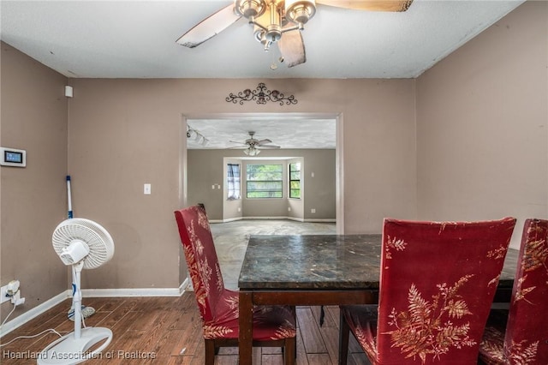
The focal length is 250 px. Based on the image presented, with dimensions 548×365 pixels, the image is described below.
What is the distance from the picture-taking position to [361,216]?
260cm

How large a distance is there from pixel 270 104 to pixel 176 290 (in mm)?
2176

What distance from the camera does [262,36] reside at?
1297mm

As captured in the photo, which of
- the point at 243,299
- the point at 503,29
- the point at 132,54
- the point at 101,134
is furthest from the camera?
the point at 101,134

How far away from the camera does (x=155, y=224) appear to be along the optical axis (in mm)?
2557

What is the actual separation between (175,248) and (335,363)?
1793mm

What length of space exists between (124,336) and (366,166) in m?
2.60

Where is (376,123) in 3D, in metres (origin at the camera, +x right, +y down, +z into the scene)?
(1.09, -0.62, 2.60)

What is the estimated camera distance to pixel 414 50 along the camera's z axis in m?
2.05

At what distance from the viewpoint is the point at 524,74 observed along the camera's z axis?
149cm

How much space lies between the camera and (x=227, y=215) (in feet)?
25.1

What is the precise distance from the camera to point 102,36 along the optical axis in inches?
71.4

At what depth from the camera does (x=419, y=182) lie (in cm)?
255

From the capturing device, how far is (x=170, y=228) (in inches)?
101

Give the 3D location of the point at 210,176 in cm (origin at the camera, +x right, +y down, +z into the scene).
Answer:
(-197, -17, 756)

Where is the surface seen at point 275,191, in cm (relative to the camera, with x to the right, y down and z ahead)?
(4, 30, 829)

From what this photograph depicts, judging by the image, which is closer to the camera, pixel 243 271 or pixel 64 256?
pixel 243 271

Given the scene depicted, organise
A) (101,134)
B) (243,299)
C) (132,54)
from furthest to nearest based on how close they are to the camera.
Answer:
(101,134) > (132,54) > (243,299)

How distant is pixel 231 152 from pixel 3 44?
582cm

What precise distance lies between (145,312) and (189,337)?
64cm

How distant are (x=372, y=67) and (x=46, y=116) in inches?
121

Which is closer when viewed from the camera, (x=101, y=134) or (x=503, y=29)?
(x=503, y=29)
